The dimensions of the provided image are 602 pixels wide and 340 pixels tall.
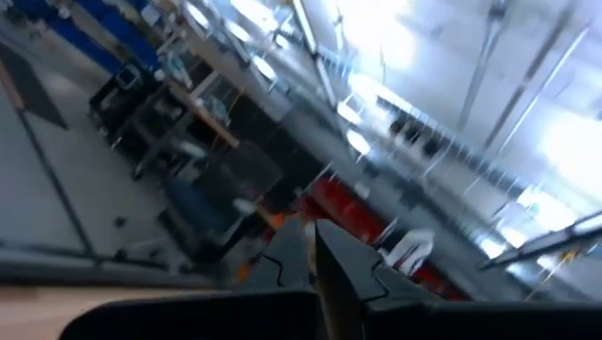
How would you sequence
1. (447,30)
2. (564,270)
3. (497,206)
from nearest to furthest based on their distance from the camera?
(447,30) < (564,270) < (497,206)

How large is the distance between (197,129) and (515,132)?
9.030 ft

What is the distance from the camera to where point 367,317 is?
6.0cm

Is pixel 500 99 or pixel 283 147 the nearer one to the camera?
pixel 500 99

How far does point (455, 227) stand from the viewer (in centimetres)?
350.0

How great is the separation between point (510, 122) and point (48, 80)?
13.181ft

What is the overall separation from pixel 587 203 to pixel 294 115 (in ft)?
9.09

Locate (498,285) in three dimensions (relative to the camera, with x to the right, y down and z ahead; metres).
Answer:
(2.045, 1.194, 3.417)

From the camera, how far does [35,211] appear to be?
5.153 ft

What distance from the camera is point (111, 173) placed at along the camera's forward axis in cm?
259.0

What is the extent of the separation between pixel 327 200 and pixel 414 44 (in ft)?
5.51

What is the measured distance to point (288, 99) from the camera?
374.4cm

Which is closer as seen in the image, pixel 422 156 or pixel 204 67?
pixel 204 67

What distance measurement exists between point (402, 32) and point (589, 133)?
4.984ft

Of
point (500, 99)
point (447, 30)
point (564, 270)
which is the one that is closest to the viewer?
point (447, 30)

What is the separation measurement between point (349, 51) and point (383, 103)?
2.202 feet

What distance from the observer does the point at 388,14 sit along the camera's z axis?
267.9 centimetres

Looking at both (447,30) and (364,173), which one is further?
(364,173)

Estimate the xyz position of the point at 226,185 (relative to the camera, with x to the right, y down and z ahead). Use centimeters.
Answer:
(-54.7, 11.7, 241.5)

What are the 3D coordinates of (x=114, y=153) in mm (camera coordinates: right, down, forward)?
(-1688, -152, 2958)

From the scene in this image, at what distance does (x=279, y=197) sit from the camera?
343.2cm

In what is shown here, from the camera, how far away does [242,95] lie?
3499 mm

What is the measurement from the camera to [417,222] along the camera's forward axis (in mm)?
3509
